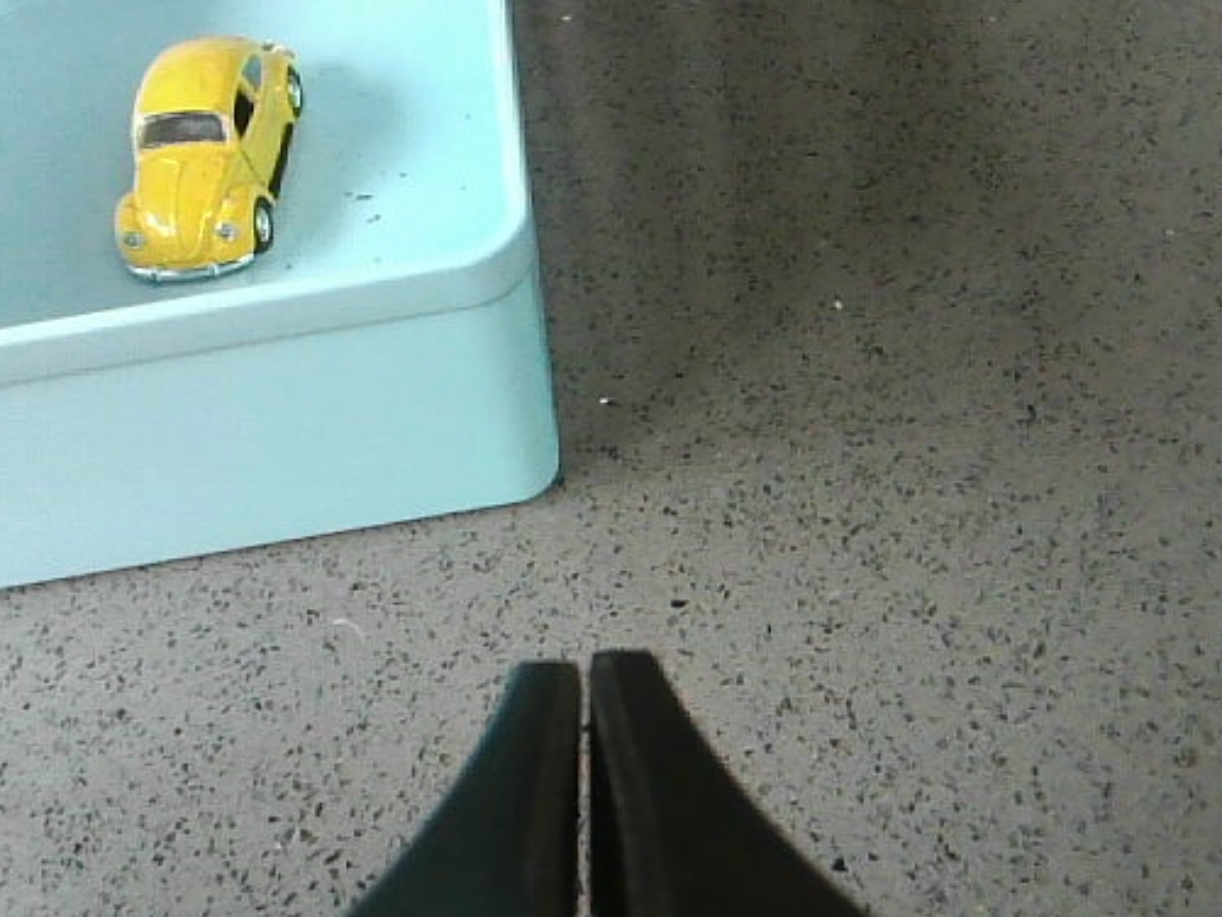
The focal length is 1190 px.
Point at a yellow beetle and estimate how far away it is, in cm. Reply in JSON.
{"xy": [218, 103], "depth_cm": 39.2}
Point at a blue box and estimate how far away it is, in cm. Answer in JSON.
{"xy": [52, 415], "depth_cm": 26.8}
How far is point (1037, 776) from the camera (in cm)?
26.7
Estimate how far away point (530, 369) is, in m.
0.28
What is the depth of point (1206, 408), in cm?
31.8
